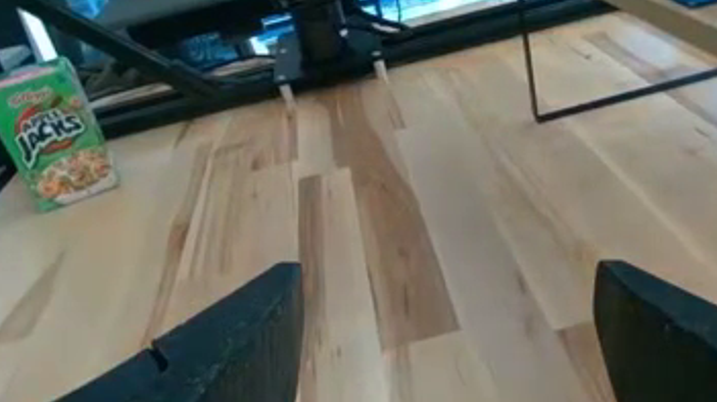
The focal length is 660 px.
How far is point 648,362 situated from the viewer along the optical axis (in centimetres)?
8.5

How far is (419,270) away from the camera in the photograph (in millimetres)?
407

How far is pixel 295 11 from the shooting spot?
2.376 ft

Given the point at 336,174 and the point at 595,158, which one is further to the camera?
the point at 336,174

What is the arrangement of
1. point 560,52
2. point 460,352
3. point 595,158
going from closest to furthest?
1. point 460,352
2. point 595,158
3. point 560,52

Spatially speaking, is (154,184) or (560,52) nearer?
(154,184)

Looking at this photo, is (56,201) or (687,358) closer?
(687,358)

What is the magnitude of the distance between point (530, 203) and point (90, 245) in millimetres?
346

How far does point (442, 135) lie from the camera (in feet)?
1.848

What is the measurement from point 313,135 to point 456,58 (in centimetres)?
20.3

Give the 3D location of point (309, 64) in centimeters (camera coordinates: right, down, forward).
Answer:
(-5.4, -15.5, 74.5)

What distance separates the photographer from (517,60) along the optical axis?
2.217 feet

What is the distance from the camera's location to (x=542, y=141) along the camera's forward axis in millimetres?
512

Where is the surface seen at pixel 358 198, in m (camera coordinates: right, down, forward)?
(0.001, -0.002, 0.503)

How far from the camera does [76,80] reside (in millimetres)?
587

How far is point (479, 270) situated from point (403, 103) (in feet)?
0.958

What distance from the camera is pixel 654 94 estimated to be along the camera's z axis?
53.5cm

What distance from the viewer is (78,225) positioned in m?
0.584

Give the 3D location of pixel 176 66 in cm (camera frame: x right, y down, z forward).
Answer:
(-19.8, -14.9, 73.3)

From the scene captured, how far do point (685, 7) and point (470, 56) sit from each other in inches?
18.20

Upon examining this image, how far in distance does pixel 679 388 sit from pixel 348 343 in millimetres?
297

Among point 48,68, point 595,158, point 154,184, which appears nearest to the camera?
point 595,158

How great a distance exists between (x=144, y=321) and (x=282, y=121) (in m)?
0.300
